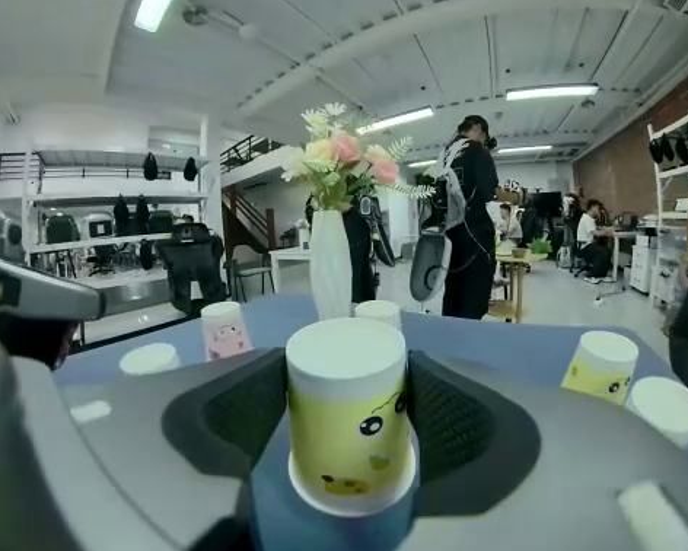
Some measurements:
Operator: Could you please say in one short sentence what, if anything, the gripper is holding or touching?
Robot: A yellow and white cup with a cartoon face is between the gripper's black fingers.
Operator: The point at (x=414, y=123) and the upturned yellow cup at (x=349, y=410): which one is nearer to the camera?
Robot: The upturned yellow cup at (x=349, y=410).
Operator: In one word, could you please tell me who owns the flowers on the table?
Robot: Unknown
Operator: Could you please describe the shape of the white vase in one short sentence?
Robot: The white vase is tall and slender.
